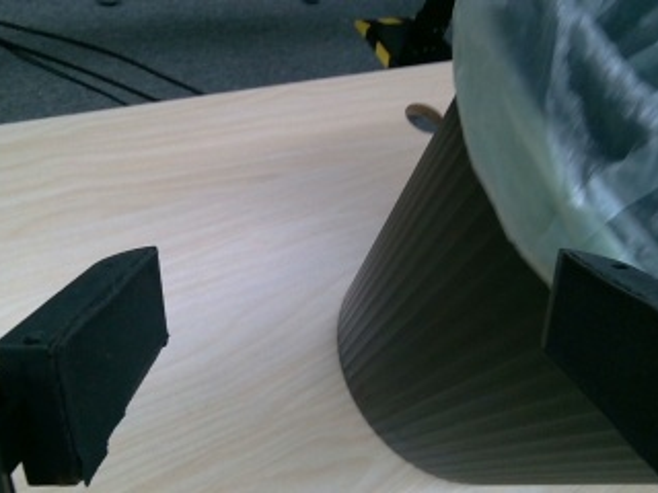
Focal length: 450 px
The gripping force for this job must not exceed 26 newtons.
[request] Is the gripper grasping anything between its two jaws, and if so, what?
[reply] No, the gripper is not grasping anything, as its jaws are open.
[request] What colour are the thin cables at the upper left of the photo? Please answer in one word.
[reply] Black
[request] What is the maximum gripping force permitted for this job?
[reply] 26 newtons
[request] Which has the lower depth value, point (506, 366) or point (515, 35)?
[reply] point (515, 35)
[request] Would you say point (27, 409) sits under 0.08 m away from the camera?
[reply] yes
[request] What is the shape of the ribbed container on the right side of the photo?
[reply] The container is round with sides that taper.
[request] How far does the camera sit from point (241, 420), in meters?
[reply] roughly 0.295 m
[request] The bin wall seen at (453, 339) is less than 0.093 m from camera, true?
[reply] no
